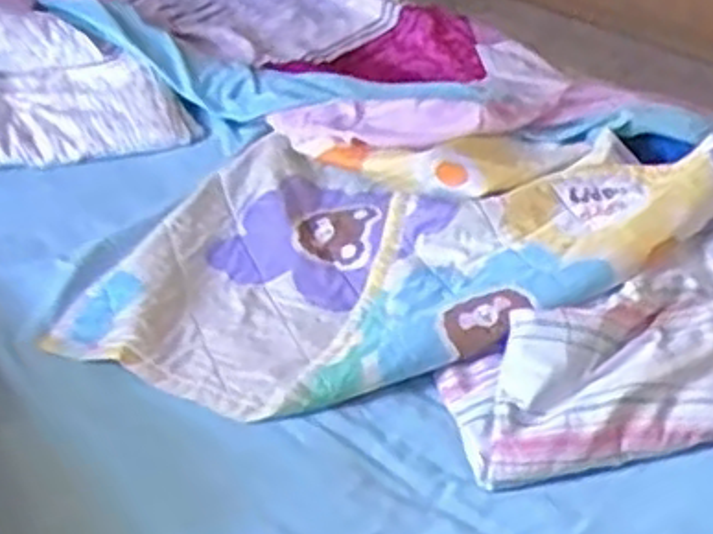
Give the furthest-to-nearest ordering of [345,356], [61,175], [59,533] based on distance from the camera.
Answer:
[61,175] → [345,356] → [59,533]

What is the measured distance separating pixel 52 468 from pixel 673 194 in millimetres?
783

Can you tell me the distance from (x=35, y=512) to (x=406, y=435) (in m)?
0.382

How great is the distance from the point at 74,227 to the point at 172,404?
1.073ft

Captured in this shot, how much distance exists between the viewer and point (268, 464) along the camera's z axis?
105.5 centimetres

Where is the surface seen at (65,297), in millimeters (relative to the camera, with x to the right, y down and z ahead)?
(-348, 36, 1221)

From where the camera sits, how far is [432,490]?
3.419 feet

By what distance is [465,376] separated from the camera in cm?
113.8

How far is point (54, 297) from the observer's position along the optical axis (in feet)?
3.977

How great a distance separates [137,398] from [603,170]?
2.141ft

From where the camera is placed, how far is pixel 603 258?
120.1 centimetres

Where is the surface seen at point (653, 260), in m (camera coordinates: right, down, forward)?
(0.348, -0.008, 1.225)

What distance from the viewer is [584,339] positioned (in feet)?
3.642

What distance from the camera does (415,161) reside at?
133.1cm

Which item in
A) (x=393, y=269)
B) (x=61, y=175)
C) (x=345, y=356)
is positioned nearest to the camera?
(x=345, y=356)

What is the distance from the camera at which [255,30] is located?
1746 mm

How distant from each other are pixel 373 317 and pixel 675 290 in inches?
13.84

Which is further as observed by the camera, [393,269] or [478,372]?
[393,269]

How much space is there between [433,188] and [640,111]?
34.2 cm

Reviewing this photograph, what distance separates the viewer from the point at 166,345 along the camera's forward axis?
3.745 feet

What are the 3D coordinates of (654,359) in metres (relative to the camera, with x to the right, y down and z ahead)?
(0.316, 0.099, 1.105)

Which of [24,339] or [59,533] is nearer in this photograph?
[59,533]

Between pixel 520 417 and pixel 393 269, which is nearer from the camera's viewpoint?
pixel 520 417
